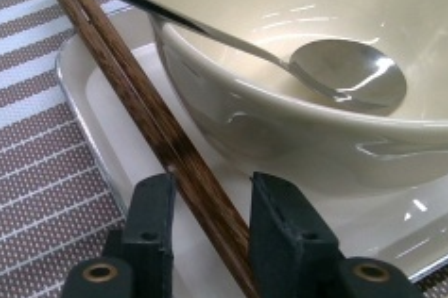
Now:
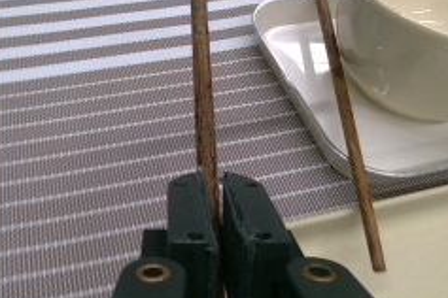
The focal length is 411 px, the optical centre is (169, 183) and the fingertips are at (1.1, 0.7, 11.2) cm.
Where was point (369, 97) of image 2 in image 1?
[242, 171]
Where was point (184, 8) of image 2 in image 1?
out of view
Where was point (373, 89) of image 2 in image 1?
[246, 165]
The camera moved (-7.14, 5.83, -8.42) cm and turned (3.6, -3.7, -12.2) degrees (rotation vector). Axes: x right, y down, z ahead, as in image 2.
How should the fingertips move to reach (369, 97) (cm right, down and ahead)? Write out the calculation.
Match in image 1: (242, 171)
Lens distortion: small
Without the rotation = (242, 171) rotated by (-3.6, 3.7, 12.2) degrees = (268, 215)
Shift in y = 215 - 97 = 118 px
Pixels from centre = 215 - 183 = 32 px
Depth = (focal length · move down - pixels from centre · move ahead) / shift = (411 · 5.83 - 32 · (-8.42)) / 118 = (2396.13 - (-269.44)) / 118 = 2665.57 / 118 = 22.6 cm
Right of the camera = (x - centre x) · depth / focal length = (369 - 169) · 22.6 / 411 = 11.0 cm
Down from the camera = (y - centre y) · depth / focal length = (97 - 183) · 22.6 / 411 = -4.7 cm
Offset = (right, down, depth) - fingertips = (11.0, -4.7, 22.6) - (1.1, 0.7, 11.2) = (9.9, -5.4, 11.4) cm
Between the fingers? no
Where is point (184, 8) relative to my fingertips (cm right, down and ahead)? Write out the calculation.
Match in image 1: out of view, so can't triangulate
Estimated depth ≈ 29.1 cm
Right of the camera = (x - centre x) · depth / focal length = (184 - 169) · 29.1 / 411 = 1.1 cm
Down from the camera = (y - centre y) · depth / focal length = (8 - 183) · 29.1 / 411 = -12.4 cm
Offset = (right, down, depth) - fingertips = (1.1, -12.4, 29.1) - (1.1, 0.7, 11.2) = (0.0, -13.1, 17.9) cm
Between the fingers? no
